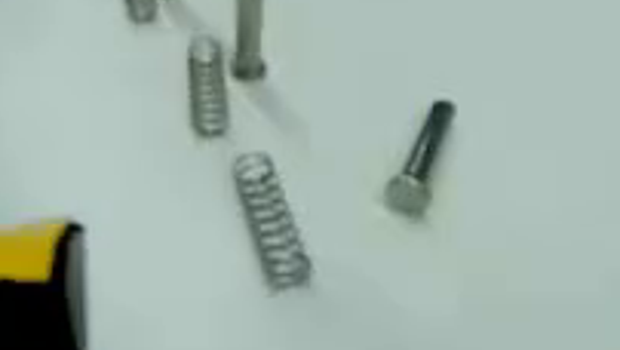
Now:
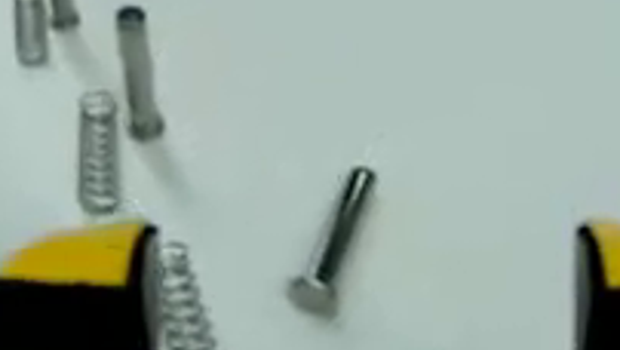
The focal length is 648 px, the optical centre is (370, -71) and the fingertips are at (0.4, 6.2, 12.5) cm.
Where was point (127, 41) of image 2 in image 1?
out of view
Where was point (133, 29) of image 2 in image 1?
out of view
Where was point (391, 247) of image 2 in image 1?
[469, 163]
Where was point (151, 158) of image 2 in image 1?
[254, 94]
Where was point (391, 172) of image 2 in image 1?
[466, 108]
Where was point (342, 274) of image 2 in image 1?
[431, 178]
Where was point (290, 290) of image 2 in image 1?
[385, 189]
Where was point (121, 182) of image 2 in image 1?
[227, 112]
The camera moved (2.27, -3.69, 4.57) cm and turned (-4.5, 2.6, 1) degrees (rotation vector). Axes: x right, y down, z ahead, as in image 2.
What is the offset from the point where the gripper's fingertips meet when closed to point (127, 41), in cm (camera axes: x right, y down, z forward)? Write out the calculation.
Match in image 1: out of view, so can't triangulate
Depth by eye ≈ 21.4 cm
Right of the camera ≈ -8.5 cm
Down from the camera ≈ 3.9 cm
Offset = (right, down, depth) − fingertips = (-8.5, 3.9, 21.4) − (0.4, 6.2, 12.5) = (-8.9, -2.3, 8.9) cm
Would the fingertips close on that exact spot? no
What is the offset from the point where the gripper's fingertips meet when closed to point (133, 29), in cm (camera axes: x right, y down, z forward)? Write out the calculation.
Match in image 1: out of view, so can't triangulate
Depth by eye ≈ 21.2 cm
Right of the camera ≈ -8.2 cm
Down from the camera ≈ 3.5 cm
Offset = (right, down, depth) − fingertips = (-8.2, 3.5, 21.2) − (0.4, 6.2, 12.5) = (-8.6, -2.7, 8.7) cm
Would the fingertips close on that exact spot? no
